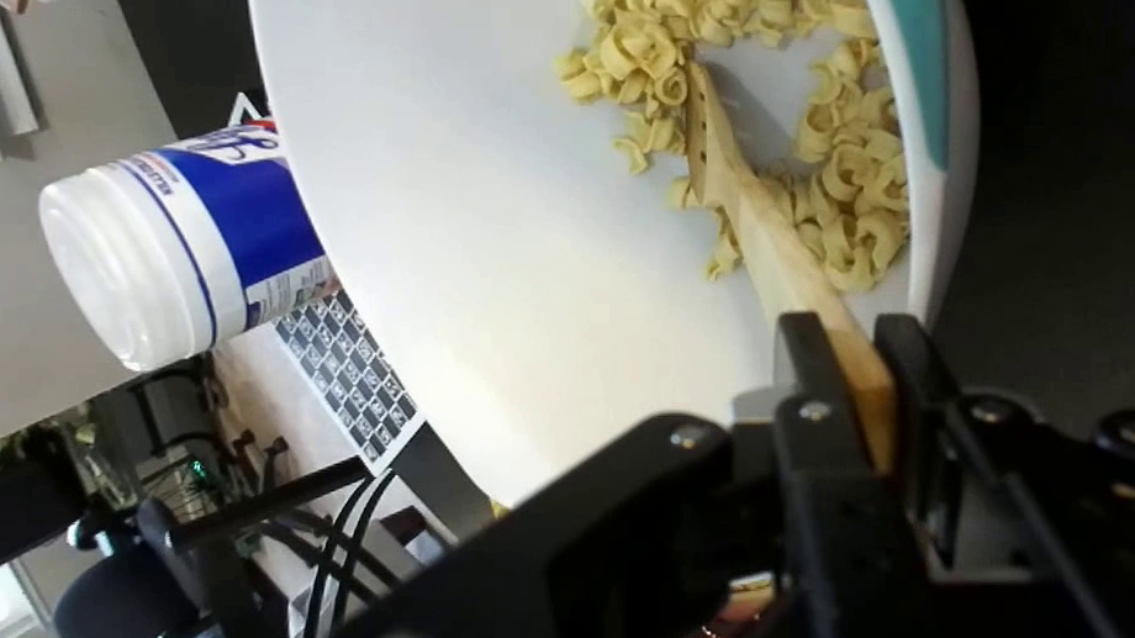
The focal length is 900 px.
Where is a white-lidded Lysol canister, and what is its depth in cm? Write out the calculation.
Location: (195, 232)
Opposite edges: (146, 151), (224, 342)
Apparent size = sqrt((224 - 146)**2 + (342 - 151)**2) = 206 px
True size ~ 10.3 cm
Distance = focal length * true size / apparent size = 900 * 10.3 / 206 = 45.0 cm
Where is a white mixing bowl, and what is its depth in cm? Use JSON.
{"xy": [454, 95], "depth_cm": 38.9}
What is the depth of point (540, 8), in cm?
38.9
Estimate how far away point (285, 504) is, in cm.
114.1
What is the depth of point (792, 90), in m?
0.375
